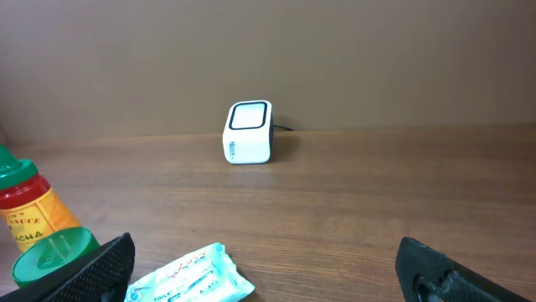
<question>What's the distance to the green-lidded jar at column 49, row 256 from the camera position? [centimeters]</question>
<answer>About 24.7 cm</answer>
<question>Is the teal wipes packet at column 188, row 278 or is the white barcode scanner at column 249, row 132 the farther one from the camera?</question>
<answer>The white barcode scanner</answer>
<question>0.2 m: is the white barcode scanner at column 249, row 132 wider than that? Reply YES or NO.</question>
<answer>NO</answer>
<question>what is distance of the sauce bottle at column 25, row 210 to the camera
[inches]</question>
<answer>About 10.7 in</answer>
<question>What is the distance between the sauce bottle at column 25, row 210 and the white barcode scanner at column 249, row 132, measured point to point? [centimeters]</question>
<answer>About 32.7 cm</answer>
